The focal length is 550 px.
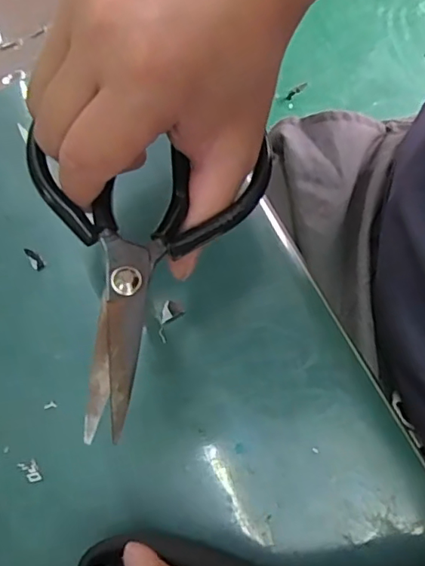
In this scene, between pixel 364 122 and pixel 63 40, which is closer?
pixel 63 40

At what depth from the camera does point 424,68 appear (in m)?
1.308

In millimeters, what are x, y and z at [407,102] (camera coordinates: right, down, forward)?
(453, -421, 1297)

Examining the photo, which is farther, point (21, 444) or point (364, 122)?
point (364, 122)

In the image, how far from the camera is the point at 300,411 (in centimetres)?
31.5

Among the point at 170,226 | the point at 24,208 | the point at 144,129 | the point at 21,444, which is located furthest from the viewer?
the point at 24,208

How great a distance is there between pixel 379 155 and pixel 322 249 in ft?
0.286

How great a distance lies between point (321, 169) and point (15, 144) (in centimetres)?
21.4

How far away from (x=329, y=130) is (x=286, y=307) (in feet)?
0.526

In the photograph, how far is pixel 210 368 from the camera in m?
0.320

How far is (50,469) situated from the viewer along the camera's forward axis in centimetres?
30.1

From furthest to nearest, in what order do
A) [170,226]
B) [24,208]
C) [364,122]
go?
[364,122]
[24,208]
[170,226]

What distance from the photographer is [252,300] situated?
0.327 metres

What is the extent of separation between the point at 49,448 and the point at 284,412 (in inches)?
5.30

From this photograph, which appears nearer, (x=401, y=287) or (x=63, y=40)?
(x=63, y=40)

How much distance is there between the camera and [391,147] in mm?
409

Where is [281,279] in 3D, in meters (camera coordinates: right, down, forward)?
(0.041, -0.002, 0.332)

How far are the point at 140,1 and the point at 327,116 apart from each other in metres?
0.242

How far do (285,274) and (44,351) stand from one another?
15.0cm

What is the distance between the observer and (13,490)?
0.297 meters

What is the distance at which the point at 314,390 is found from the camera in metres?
0.317

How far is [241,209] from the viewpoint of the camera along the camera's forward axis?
251 mm

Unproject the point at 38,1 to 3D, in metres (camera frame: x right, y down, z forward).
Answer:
(-0.125, -0.203, 0.389)
